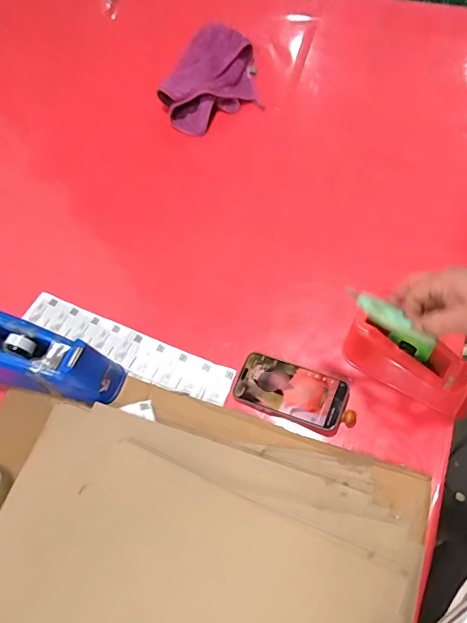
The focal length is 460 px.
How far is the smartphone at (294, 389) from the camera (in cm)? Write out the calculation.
Opposite edges: (237, 376), (355, 415)
True size parallel to the image plane ~ 18.3 cm
Apparent size = sqrt((355 - 237)**2 + (415 - 376)**2) = 124 px
Distance from the camera = focal length * true size / apparent size = 460 * 18.3 / 124 = 67.9 cm
